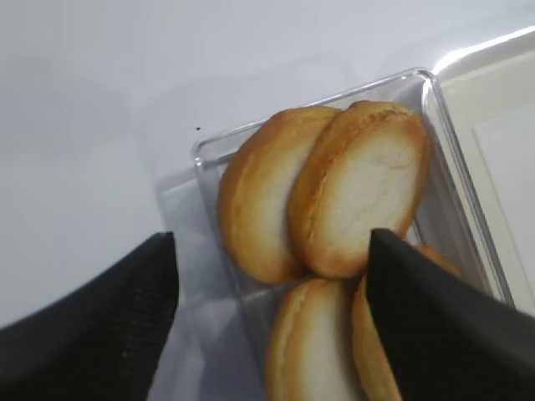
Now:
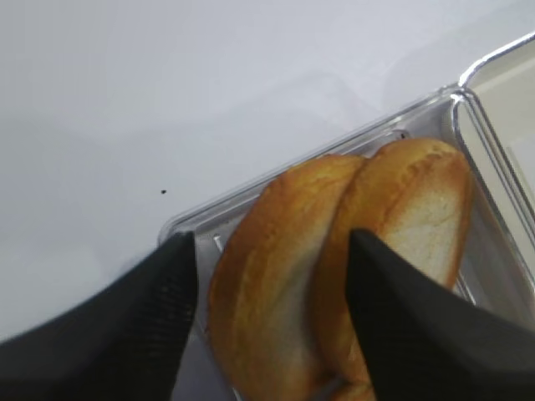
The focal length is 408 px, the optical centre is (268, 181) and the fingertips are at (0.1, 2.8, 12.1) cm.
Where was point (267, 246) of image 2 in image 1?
[262, 151]
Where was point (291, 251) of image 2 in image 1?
[279, 160]
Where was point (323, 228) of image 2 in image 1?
[304, 150]
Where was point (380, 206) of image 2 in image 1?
[344, 138]
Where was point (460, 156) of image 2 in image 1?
[416, 119]
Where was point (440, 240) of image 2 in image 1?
[396, 183]
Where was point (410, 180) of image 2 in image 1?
[368, 124]
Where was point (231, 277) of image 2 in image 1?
[237, 167]
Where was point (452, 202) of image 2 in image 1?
[407, 154]
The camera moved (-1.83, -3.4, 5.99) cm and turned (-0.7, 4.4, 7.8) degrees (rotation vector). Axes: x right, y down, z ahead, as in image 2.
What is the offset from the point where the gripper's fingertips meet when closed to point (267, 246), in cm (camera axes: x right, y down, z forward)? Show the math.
Match in image 1: (262, 151)
Lens distortion: small
With the camera's turn undone = (262, 151) rotated by (0.7, -4.4, -7.8) degrees = (226, 149)
Shift in y = 149 - 246 = -97 px
Pixels from centre = 149 - 181 = -32 px
Depth = (focal length * move down - pixels from centre * move ahead) / shift = (408 * (-3.4) - (-32) * 5.99) / (-97) = (-1387.2 - (-191.68)) / (-97) = -1195.52 / (-97) = 12.3 cm
Right of the camera = (x - centre x) * depth / focal length = (267 - 268) * 12.3 / 408 = 0.0 cm
Down from the camera = (y - centre y) * depth / focal length = (246 - 181) * 12.3 / 408 = 2.0 cm
Offset = (right, down, depth) - fingertips = (0.0, 2.0, 12.3) - (0.1, 2.8, 12.1) = (-0.1, -0.8, 0.2) cm
Between the fingers? maybe
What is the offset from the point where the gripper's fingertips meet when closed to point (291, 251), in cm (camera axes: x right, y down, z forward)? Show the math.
Match in image 1: (279, 160)
Lens distortion: small
With the camera's turn undone = (279, 160) rotated by (0.7, -4.4, -7.8) degrees = (244, 156)
Shift in y = 156 - 251 = -95 px
Pixels from centre = 156 - 181 = -25 px
Depth = (focal length * move down - pixels from centre * move ahead) / shift = (408 * (-3.4) - (-25) * 5.99) / (-95) = (-1387.2 - (-149.75)) / (-95) = -1237.45 / (-95) = 13.0 cm
Right of the camera = (x - centre x) * depth / focal length = (291 - 268) * 13.0 / 408 = 0.7 cm
Down from the camera = (y - centre y) * depth / focal length = (251 - 181) * 13.0 / 408 = 2.2 cm
Offset = (right, down, depth) - fingertips = (0.7, 2.2, 13.0) - (0.1, 2.8, 12.1) = (0.6, -0.6, 0.9) cm
Between the fingers? maybe
